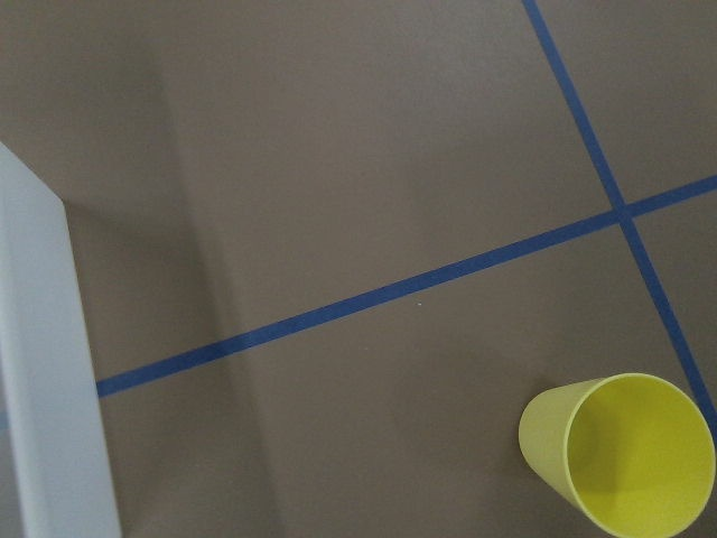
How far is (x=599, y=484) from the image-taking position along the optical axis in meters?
0.299

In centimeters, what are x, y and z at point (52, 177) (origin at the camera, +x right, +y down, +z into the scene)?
(-18.0, -5.5, 30.4)

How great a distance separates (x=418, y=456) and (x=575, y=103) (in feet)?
0.821

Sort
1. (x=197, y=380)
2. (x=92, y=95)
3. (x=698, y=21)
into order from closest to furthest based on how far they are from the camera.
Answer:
1. (x=197, y=380)
2. (x=92, y=95)
3. (x=698, y=21)

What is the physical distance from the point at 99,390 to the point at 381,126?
228 mm

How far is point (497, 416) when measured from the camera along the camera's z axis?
0.305 m

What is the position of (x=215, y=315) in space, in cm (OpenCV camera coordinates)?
(-8.2, 2.5, 29.9)

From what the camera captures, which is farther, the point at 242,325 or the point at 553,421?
the point at 242,325

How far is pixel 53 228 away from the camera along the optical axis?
29.2 cm

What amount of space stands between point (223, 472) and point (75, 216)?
0.168 meters

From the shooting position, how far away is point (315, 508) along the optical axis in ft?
0.938

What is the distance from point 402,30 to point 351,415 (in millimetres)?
249

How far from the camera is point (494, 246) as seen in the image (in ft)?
1.063

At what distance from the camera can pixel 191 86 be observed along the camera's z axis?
1.059 feet

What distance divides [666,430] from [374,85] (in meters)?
0.262

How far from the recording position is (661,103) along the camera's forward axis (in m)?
0.355

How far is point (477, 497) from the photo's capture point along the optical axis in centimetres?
29.6

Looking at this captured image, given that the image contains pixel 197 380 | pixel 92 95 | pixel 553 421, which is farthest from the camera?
pixel 92 95

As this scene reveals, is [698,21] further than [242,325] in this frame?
Yes

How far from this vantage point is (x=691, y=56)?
365 millimetres

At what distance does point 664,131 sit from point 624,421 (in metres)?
0.196

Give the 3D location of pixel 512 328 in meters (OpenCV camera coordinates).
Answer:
(0.093, 0.034, 0.315)

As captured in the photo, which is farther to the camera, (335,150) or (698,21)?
(698,21)
